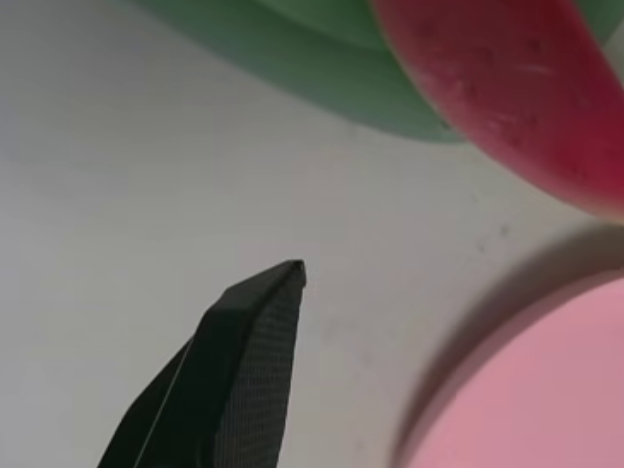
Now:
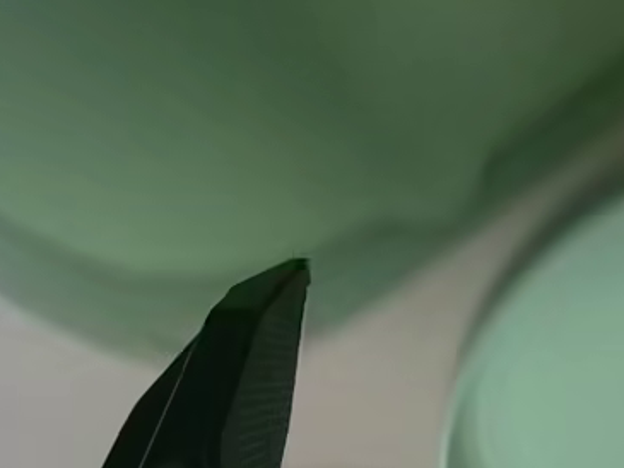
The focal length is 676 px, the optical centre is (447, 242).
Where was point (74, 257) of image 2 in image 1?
[386, 82]
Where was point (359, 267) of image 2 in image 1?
[613, 18]
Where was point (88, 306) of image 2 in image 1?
[406, 127]
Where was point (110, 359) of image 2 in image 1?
[432, 173]
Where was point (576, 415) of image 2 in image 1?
out of view
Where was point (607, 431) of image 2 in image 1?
out of view
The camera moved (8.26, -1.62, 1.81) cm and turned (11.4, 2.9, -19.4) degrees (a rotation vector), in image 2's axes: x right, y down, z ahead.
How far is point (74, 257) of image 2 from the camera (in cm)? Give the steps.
Same point in image 1: (386, 82)
Lens distortion: small
Corrected for the turn = (386, 82) rotated by (-11.4, -2.9, 19.4) degrees = (387, 200)
Parallax in x = 387 - 74 = 313 px
Pixels from centre = 387 - 447 = -60 px
Depth = (focal length × move right - pixels from centre × move ahead) / parallax = (676 × 8.26 - (-60) × 1.81) / 313 = (5583.76 - (-108.6)) / 313 = 5692.36 / 313 = 18.2 cm
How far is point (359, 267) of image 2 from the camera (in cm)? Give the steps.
Same point in image 1: (613, 18)
Lens distortion: small
Corrected for the turn = (613, 18) rotated by (-11.4, -2.9, 19.4) degrees = (612, 217)
Parallax in x = 612 - 359 = 253 px
Pixels from centre = 612 - 447 = 165 px
Depth = (focal length × move right - pixels from centre × move ahead) / parallax = (676 × 8.26 - 165 × 1.81) / 253 = (5583.76 - 298.65) / 253 = 5285.11 / 253 = 20.9 cm
